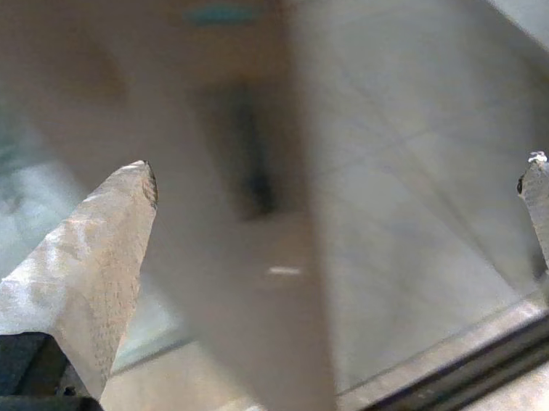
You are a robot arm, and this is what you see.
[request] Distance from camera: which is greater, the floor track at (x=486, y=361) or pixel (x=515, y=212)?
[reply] pixel (x=515, y=212)
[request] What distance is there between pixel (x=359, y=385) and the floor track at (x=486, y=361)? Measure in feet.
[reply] 1.1 ft
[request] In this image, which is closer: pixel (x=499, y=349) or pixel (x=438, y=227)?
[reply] pixel (x=499, y=349)
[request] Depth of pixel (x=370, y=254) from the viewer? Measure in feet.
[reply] 4.5 ft
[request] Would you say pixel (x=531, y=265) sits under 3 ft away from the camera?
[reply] no
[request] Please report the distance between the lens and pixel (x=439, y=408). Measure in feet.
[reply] 3.6 ft
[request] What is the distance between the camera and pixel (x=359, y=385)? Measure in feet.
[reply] 3.9 ft
